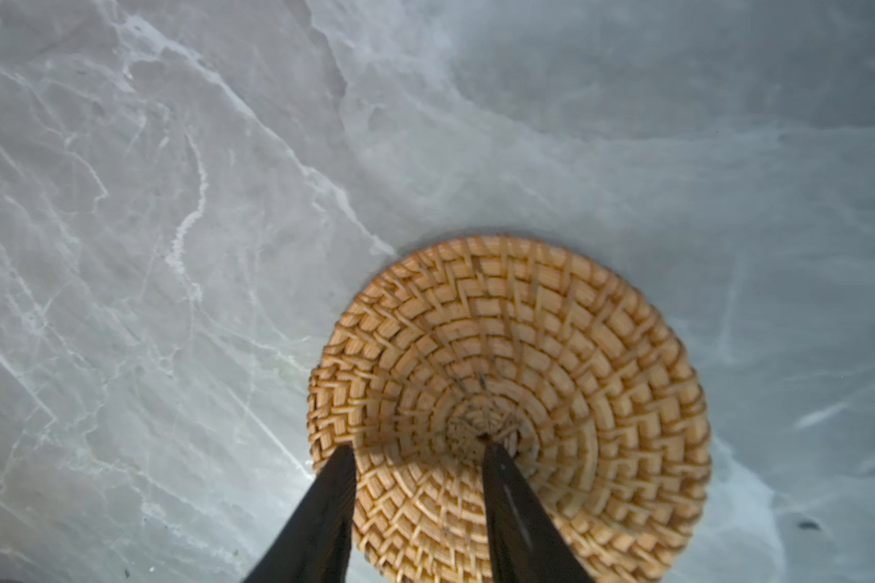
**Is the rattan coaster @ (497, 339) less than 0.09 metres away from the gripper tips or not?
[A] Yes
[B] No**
[A] Yes

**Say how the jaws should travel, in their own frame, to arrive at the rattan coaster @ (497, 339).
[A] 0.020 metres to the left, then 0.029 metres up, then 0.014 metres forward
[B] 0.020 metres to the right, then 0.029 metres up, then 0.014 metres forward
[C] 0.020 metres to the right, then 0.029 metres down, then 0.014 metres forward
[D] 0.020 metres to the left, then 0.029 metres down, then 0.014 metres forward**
[B] 0.020 metres to the right, then 0.029 metres up, then 0.014 metres forward

